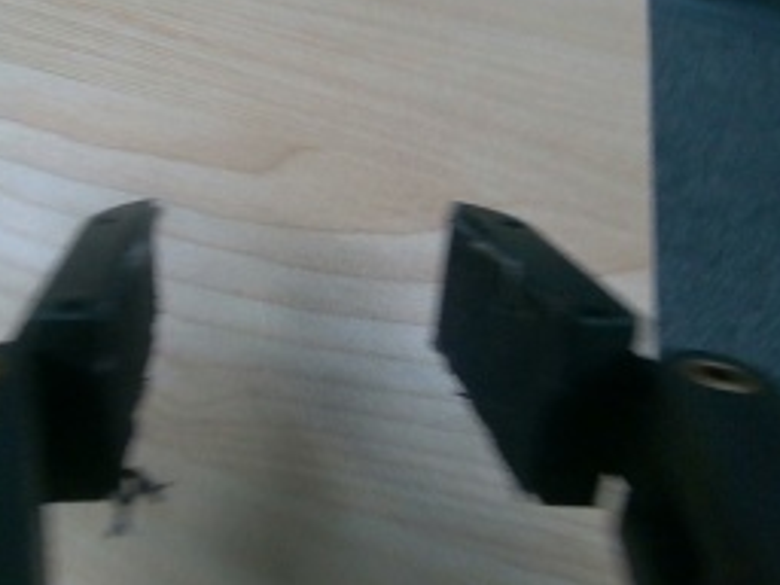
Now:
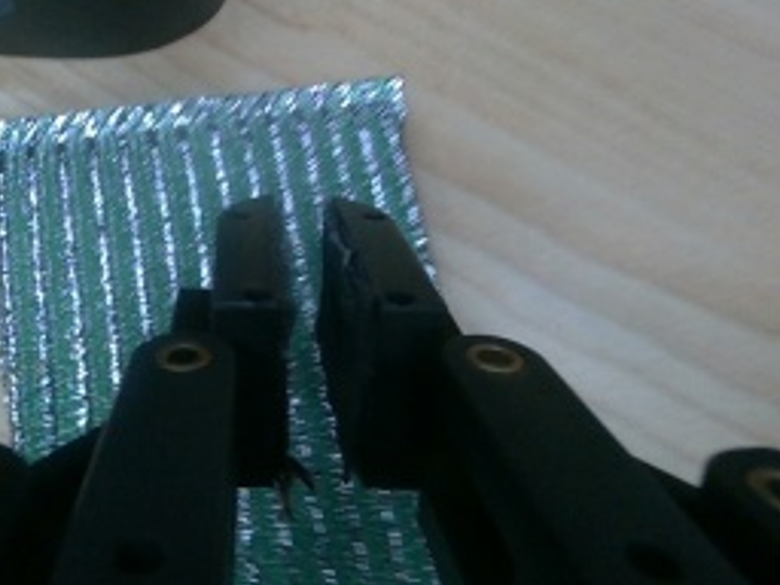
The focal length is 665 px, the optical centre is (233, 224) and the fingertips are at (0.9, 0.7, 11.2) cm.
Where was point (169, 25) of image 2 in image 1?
out of view
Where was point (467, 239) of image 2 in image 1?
out of view
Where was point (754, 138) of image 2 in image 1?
[245, 34]
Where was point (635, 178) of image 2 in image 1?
[142, 81]
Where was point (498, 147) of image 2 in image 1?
[22, 81]
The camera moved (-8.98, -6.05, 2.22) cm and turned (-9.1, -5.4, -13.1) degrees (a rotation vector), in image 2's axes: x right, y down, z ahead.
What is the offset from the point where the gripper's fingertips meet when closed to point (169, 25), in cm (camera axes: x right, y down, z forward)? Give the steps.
Match in image 1: out of view, so can't triangulate
Depth by eye ≈ 15.4 cm
Right of the camera = (x - centre x) × depth / focal length = (169 - 233) × 15.4 / 665 = -1.5 cm
Down from the camera = (y - centre y) × depth / focal length = (25 - 224) × 15.4 / 665 = -4.6 cm
Offset = (right, down, depth) - fingertips = (-1.5, -4.6, 15.4) - (0.9, 0.7, 11.2) = (-2.4, -5.3, 4.2) cm
Would closing now pinch that exact spot? no
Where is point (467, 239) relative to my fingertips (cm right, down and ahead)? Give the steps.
Match in image 1: out of view, so can't triangulate
Depth by eye ≈ 14.7 cm
Right of the camera = (x - centre x) × depth / focal length = (467 - 233) × 14.7 / 665 = 5.2 cm
Down from the camera = (y - centre y) × depth / focal length = (239 - 224) × 14.7 / 665 = 0.3 cm
Offset = (right, down, depth) - fingertips = (5.2, 0.3, 14.7) - (0.9, 0.7, 11.2) = (4.3, -0.4, 3.5) cm
Would closing now pinch that exact spot? no
